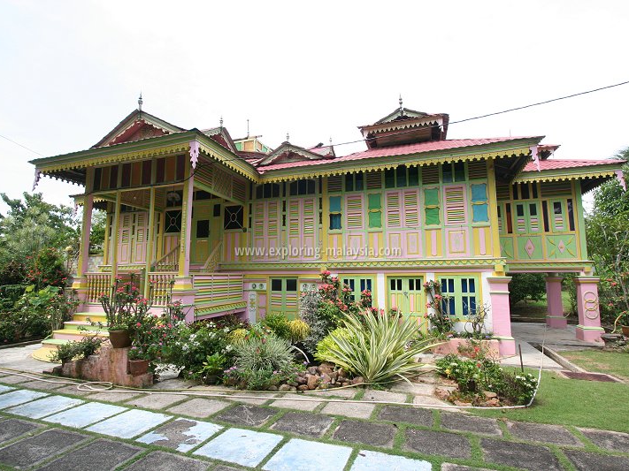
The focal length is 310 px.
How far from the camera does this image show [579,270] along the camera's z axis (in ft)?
29.9

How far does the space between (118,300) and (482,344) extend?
24.8ft

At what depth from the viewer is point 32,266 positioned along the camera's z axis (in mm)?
11645

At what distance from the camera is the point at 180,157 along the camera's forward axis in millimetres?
7955

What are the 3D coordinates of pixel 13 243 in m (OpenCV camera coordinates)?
(-17.50, 0.46, 18.28)

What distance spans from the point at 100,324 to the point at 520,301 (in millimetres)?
21049

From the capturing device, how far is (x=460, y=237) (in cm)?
818

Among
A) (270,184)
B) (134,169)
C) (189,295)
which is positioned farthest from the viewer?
(270,184)

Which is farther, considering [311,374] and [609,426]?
[311,374]

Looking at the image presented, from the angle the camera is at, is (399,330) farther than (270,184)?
No

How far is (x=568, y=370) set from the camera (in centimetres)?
610

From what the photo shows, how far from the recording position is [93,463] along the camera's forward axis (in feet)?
9.12

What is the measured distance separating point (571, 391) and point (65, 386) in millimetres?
7950

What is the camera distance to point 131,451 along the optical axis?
2990mm

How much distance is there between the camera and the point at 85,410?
4.01 metres

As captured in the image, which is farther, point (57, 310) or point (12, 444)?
point (57, 310)

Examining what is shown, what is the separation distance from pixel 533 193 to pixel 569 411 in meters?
7.73

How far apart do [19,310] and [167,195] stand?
5.27 metres

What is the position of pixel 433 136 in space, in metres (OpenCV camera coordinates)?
(4.34, -3.63, 11.44)

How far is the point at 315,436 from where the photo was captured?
10.9 feet

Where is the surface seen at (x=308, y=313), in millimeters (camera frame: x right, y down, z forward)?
(-160, 1996, 8033)

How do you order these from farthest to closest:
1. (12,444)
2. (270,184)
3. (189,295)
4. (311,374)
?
(270,184), (189,295), (311,374), (12,444)

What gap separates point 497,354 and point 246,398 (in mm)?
5845
